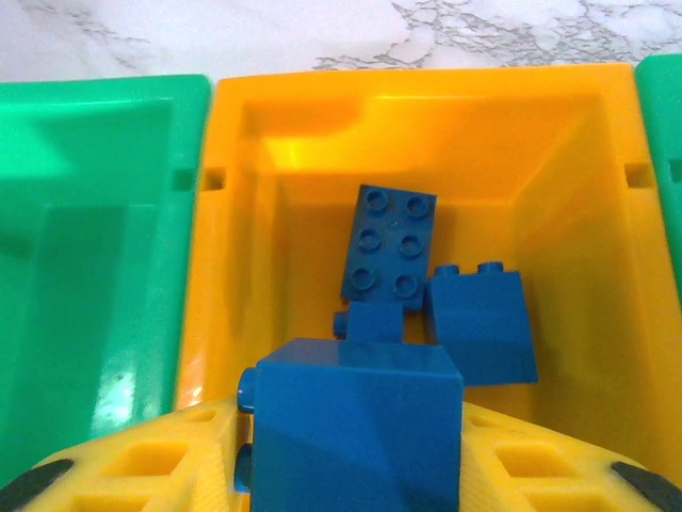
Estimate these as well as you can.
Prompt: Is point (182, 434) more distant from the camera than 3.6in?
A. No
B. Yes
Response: A

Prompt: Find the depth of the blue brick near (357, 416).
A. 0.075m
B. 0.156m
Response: A

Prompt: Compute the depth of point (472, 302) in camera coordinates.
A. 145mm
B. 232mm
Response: A

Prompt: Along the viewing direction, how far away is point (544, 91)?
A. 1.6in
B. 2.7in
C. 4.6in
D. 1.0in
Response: C

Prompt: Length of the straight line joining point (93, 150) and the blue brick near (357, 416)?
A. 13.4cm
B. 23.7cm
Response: A

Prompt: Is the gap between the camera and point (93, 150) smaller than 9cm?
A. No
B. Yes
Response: A

